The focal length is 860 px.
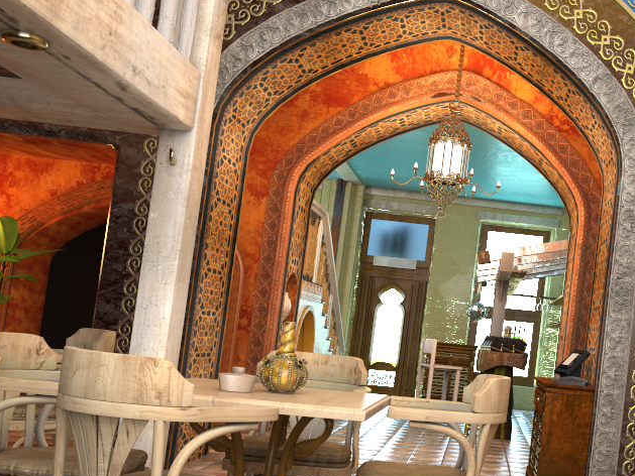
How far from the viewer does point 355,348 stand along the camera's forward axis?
1876 centimetres

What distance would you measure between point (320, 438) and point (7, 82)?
9.79ft

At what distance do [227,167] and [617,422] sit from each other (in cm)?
431

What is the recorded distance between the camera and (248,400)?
372cm

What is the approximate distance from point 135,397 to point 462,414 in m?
1.42

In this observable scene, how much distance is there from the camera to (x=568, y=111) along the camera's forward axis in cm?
843

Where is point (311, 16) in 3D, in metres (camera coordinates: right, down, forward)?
(-0.05, -1.91, 7.92)

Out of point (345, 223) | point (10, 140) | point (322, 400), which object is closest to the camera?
point (322, 400)

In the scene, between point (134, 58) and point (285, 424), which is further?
point (134, 58)

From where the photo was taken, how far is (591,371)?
762 cm

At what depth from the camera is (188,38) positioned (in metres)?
5.68

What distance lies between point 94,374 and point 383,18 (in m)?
5.69

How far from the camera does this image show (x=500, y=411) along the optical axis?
3.94m

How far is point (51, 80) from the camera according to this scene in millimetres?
5054

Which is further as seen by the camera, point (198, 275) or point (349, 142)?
point (349, 142)

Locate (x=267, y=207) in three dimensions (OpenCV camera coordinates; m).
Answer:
(-0.58, -0.37, 11.21)

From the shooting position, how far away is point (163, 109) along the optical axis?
17.6ft

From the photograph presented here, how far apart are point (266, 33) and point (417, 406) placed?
14.7 feet

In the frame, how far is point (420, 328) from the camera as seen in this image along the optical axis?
18.5 meters

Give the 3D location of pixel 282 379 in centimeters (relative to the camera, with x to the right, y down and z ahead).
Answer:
(-15, 65, 411)

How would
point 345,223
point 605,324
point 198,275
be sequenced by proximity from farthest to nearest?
point 345,223, point 198,275, point 605,324

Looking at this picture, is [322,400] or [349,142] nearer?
[322,400]

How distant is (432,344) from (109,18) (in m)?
8.72
